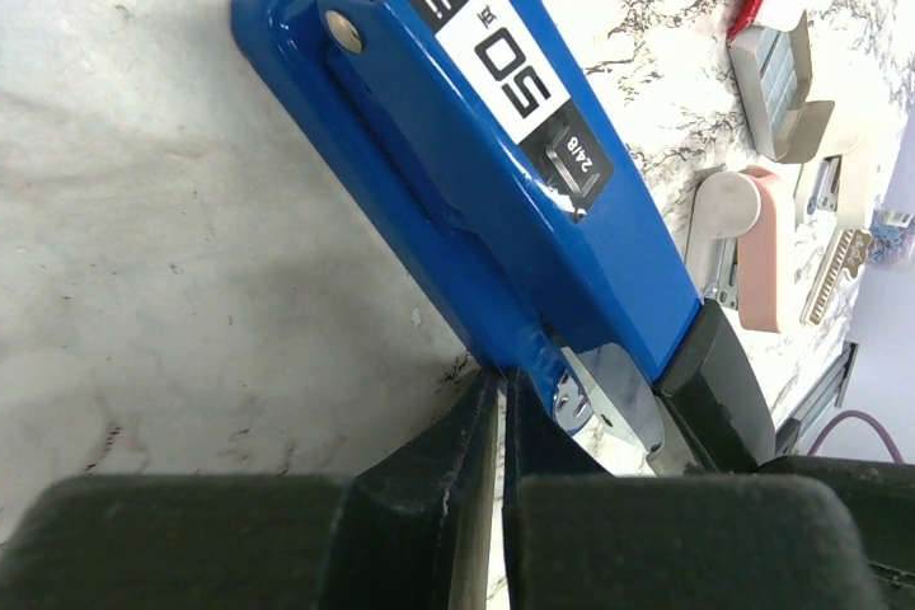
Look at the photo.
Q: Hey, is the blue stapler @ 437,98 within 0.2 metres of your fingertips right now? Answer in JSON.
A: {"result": true}
